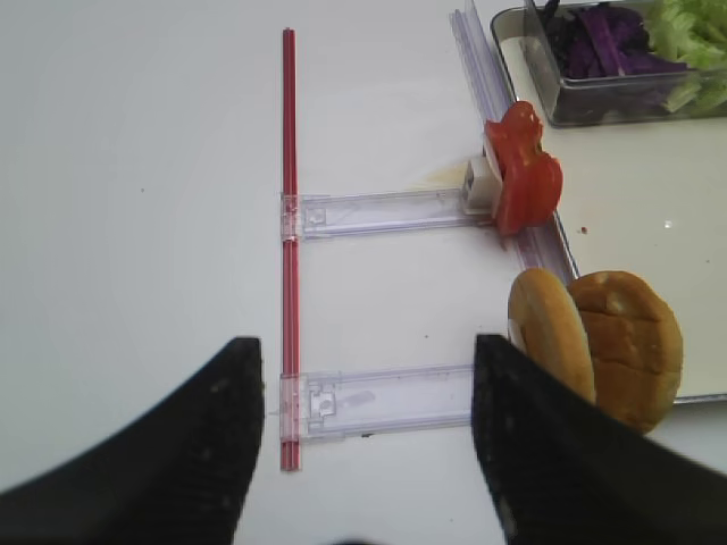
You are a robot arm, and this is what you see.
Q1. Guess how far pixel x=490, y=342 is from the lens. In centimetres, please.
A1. ~11.2 cm.

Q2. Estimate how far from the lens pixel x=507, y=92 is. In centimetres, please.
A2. ~46.7 cm.

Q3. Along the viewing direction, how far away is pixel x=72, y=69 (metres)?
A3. ~0.507 m.

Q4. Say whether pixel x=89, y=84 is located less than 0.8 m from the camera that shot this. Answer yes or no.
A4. Yes.

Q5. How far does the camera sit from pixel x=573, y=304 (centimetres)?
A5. ~25.9 cm.

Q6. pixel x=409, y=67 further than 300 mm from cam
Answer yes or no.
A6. Yes.

